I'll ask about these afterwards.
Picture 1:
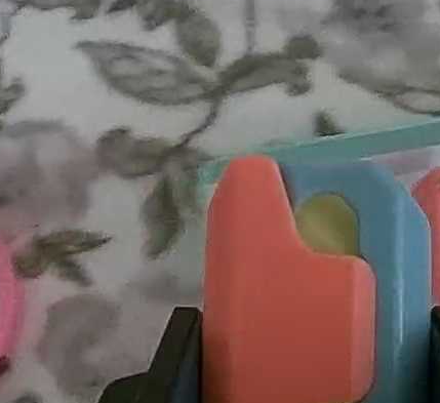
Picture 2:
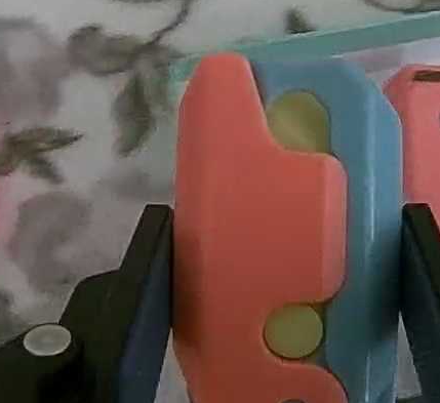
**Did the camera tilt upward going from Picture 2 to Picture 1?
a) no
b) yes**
b

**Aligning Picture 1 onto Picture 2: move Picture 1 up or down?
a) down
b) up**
b

